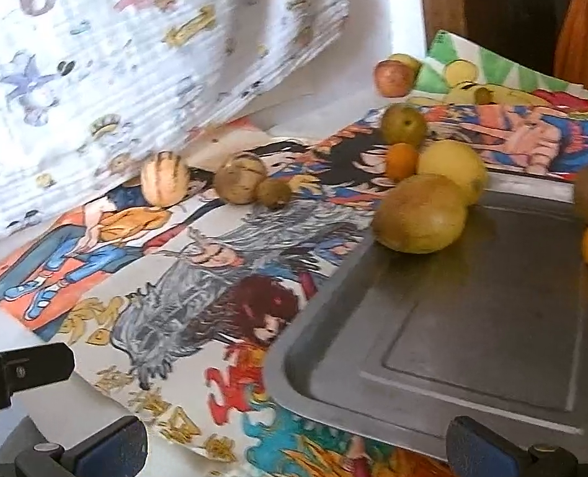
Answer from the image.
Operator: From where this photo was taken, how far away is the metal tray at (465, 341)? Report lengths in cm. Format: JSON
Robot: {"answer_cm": 23.8}
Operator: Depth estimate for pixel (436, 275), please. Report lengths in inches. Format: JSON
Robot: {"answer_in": 11.5}
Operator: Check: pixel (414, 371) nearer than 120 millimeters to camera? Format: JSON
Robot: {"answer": false}
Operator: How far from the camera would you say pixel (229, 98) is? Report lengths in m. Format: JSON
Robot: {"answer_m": 0.539}
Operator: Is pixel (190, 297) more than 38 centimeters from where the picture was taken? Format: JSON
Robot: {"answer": false}
